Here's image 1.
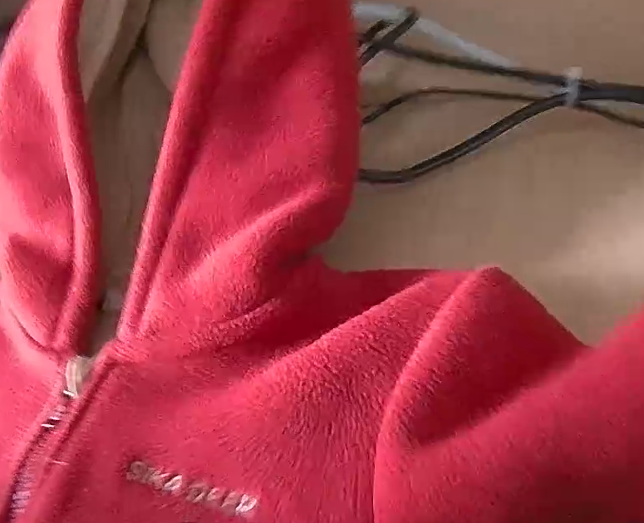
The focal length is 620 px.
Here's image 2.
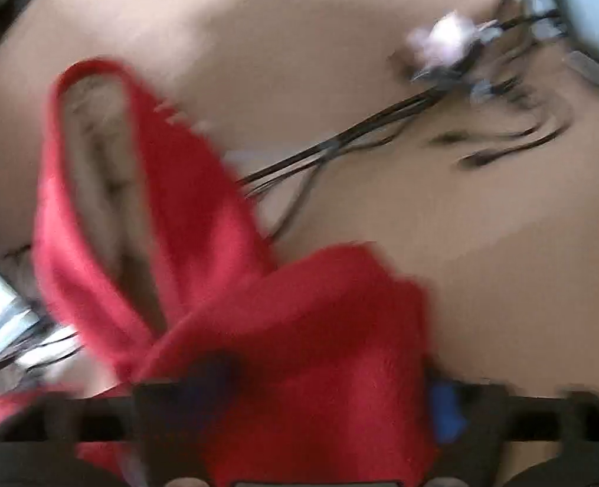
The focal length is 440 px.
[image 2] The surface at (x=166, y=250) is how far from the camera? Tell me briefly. About 250 mm from the camera.
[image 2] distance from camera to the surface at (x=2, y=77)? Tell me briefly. Somewhere near 327 mm.
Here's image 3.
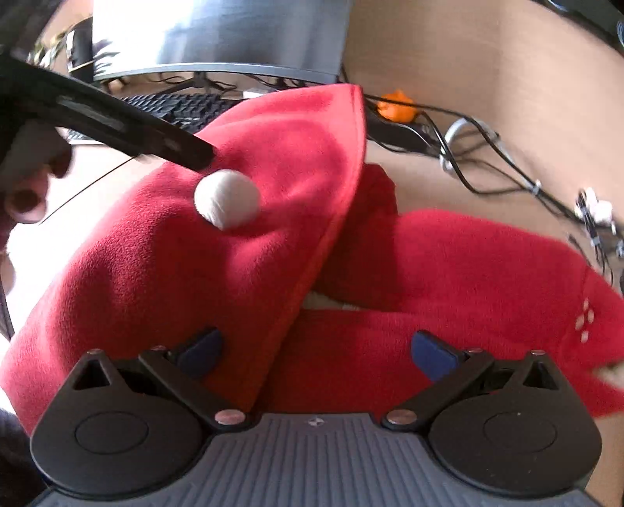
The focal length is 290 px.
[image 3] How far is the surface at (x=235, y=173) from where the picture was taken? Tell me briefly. Roughly 170 mm from the viewpoint.
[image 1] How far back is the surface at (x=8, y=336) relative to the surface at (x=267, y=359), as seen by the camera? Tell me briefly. Roughly 52 mm farther from the camera.
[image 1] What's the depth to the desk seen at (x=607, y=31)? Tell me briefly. Roughly 303 mm from the viewpoint.
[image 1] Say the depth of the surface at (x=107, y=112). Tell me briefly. Estimated at 253 mm.
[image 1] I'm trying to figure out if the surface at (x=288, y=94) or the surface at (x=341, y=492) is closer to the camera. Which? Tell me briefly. The surface at (x=341, y=492) sits closer.
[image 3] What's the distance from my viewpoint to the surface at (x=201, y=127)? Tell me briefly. Maybe 324 mm.
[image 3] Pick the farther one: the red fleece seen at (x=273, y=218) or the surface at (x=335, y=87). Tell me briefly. The surface at (x=335, y=87) is further.
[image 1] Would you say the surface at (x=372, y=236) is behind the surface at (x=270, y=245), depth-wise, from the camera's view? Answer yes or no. yes
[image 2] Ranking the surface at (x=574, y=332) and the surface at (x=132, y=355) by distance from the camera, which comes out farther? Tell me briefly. My answer is the surface at (x=132, y=355).
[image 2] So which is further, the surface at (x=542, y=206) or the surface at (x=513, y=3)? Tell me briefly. The surface at (x=513, y=3), it's more distant.
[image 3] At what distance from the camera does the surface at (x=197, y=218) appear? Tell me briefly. Estimated at 163 mm.
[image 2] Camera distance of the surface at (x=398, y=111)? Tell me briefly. That's 323 mm.
